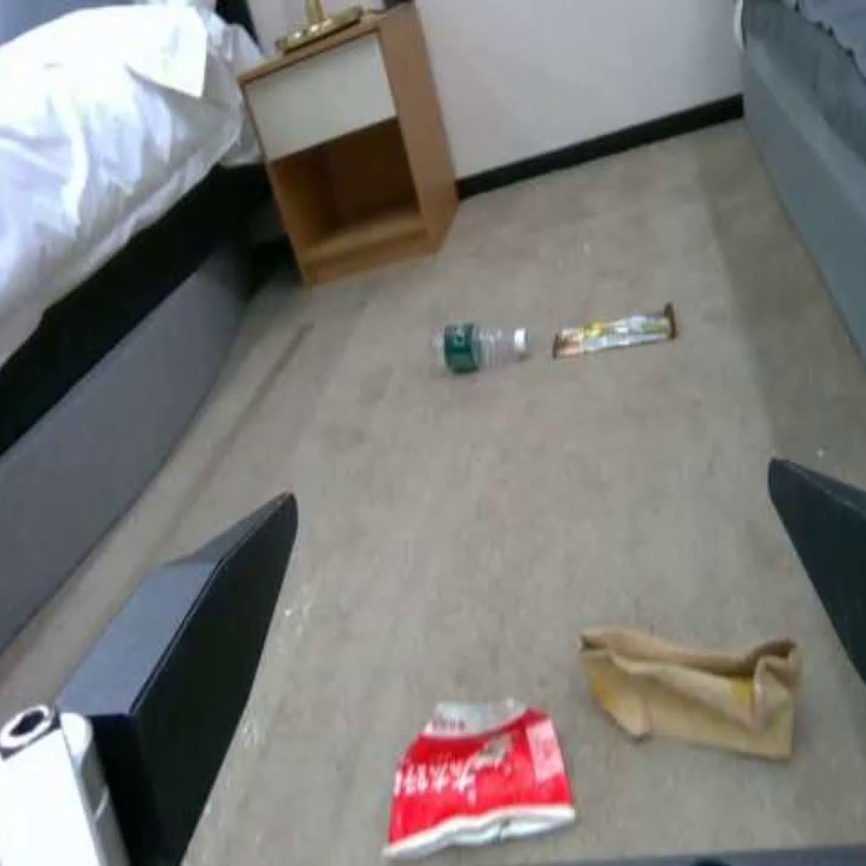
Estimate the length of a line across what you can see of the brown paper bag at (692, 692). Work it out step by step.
True size ≈ 16.6 cm
Endpoints: (591, 685), (794, 700)
Apparent size = √((794 - 591)² + (700 - 685)²) = 204 px
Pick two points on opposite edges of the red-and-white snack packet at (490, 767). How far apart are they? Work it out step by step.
True size ≈ 15.2 cm
Endpoints: (394, 787), (561, 754)
Apparent size = √((561 - 394)² + (787 - 754)²) = 170 px
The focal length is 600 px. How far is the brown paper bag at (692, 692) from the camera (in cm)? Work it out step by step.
Depth = focal length × true size / apparent size = 600 × 16.6 / 204 = 48.8 cm
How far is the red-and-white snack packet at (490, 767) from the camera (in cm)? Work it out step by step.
Depth = focal length × true size / apparent size = 600 × 15.2 / 170 = 53.6 cm
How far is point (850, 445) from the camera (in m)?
0.69
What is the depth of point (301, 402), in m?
1.17
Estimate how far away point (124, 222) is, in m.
1.10
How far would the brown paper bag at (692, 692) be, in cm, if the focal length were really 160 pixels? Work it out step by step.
Depth = focal length × true size / apparent size = 160 × 16.6 / 204 = 13.0 cm
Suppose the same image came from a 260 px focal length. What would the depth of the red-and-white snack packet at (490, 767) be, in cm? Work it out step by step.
Depth = focal length × true size / apparent size = 260 × 15.2 / 170 = 23.2 cm
